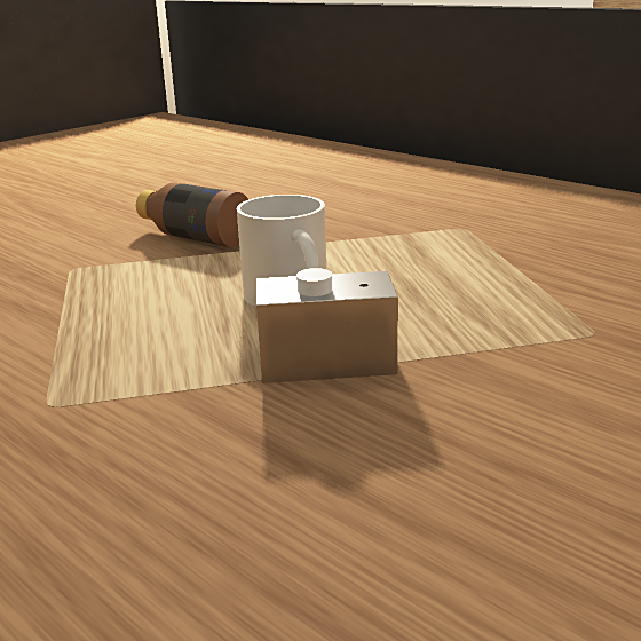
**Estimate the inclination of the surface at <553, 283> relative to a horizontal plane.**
0°.

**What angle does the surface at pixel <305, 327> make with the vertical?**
0°.

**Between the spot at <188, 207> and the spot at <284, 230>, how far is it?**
20 cm.

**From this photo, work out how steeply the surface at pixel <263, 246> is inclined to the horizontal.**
90°.

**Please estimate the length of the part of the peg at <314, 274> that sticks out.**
1 cm.

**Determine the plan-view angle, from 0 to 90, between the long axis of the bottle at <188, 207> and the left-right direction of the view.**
34°.

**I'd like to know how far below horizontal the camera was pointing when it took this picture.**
24°.

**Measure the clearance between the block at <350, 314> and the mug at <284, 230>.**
4 cm.

